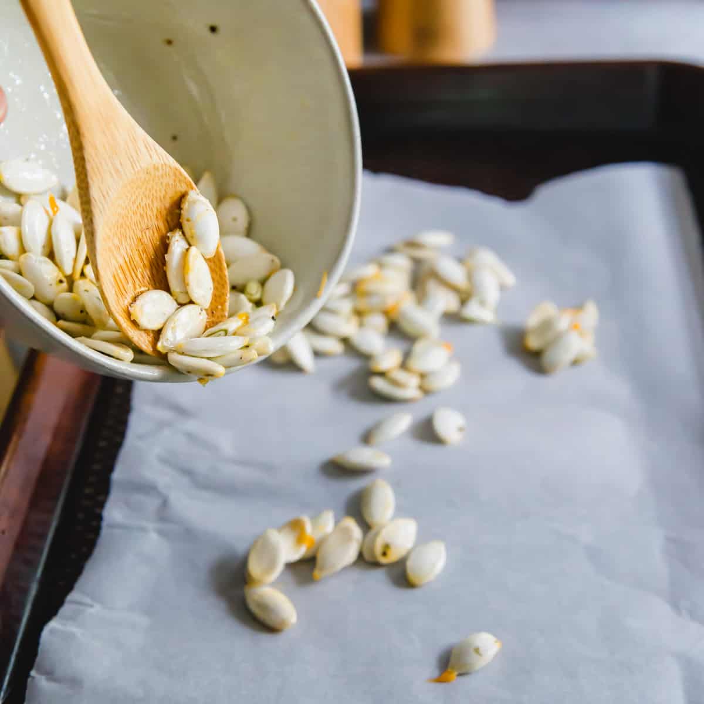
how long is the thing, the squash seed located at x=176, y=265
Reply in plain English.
About 19 mm, I think.
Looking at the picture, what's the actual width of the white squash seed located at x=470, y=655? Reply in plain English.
About 8 mm across.
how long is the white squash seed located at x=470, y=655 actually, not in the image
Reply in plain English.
Approximately 20 mm.
